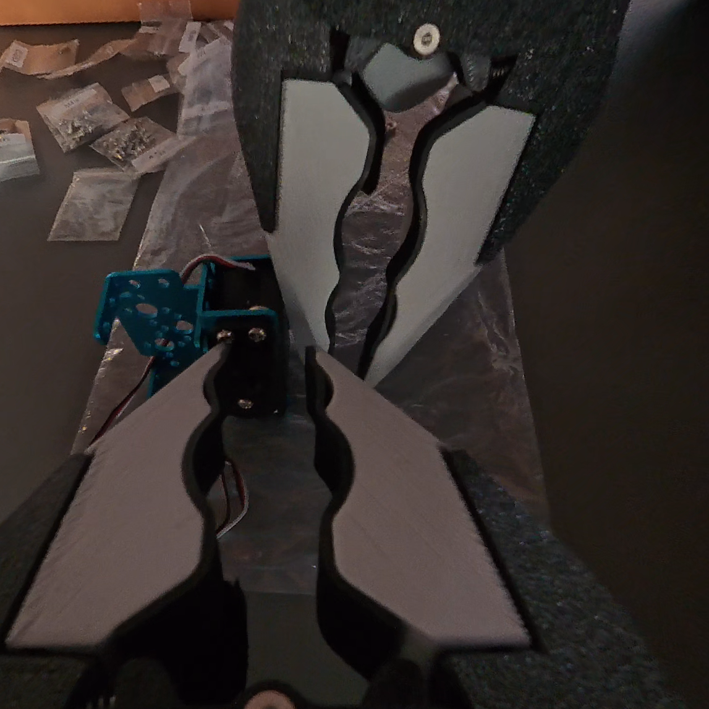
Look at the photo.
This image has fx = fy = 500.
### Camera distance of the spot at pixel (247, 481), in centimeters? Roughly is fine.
18 centimeters.

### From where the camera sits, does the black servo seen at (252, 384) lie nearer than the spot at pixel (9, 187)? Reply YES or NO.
YES.

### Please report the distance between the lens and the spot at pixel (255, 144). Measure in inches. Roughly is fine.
6 inches.

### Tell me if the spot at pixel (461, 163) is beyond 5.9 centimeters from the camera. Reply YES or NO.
YES.

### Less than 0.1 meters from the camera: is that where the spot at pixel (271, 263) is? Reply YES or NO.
NO.

